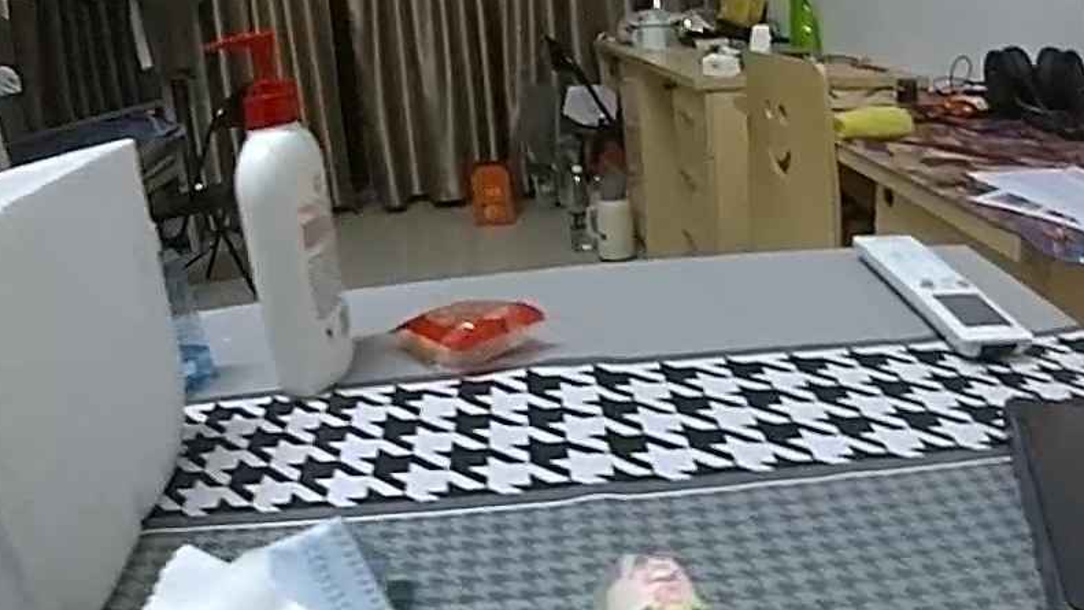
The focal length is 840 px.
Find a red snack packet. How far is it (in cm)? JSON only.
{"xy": [472, 331], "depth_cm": 45.1}
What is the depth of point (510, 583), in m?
0.30
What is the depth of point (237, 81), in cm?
345.2
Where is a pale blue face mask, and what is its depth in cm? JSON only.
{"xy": [326, 572], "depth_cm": 21.7}
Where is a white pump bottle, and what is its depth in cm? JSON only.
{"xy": [285, 235], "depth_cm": 40.7}
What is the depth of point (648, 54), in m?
2.40
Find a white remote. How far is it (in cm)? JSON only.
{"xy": [939, 298], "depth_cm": 46.5}
